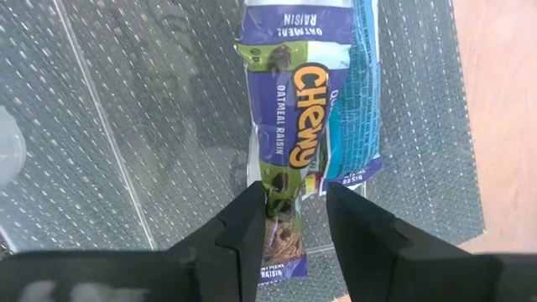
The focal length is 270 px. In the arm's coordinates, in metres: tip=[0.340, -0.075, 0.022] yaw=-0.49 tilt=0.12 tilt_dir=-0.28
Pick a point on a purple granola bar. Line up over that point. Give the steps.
Purple granola bar: at (284, 109)
Where the gripper would land: (293, 198)
Offset right in the picture ≈ -0.006 m
Offset up in the picture ≈ 0.037 m
Picture right, in the arm's axes = (cos(yaw), sin(yaw)) = (cos(-0.49), sin(-0.49)) = (0.882, -0.471)
Picture up, in the arm's axes = (-sin(yaw), cos(yaw)) = (0.471, 0.882)
Move = offset right · picture right + offset up · picture up = -0.006 · (0.882, -0.471) + 0.037 · (0.471, 0.882) = (0.012, 0.035) m
New position = tip + move = (0.340, -0.075) + (0.012, 0.035) = (0.352, -0.040) m
Length of the move = √(0.012² + 0.035²) = 0.037 m
Already lined up (within 0.02 m)? 0.037 ≥ 0.02, so no
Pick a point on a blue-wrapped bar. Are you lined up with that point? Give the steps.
Blue-wrapped bar: at (352, 100)
Where the gripper would land: (293, 198)
Offset right in the picture ≈ 0.021 m
Offset up in the picture ≈ 0.039 m
Picture right, in the arm's axes = (cos(yaw), sin(yaw)) = (cos(-0.49), sin(-0.49)) = (0.882, -0.471)
Picture up, in the arm's axes = (-sin(yaw), cos(yaw)) = (0.471, 0.882)
Move = offset right · picture right + offset up · picture up = 0.021 · (0.882, -0.471) + 0.039 · (0.471, 0.882) = (0.037, 0.025) m
New position = tip + move = (0.340, -0.075) + (0.037, 0.025) = (0.377, -0.050) m
Length of the move = √(0.037² + 0.025²) = 0.045 m
Lined up (within 0.02 m)? 0.045 ≥ 0.02, so no
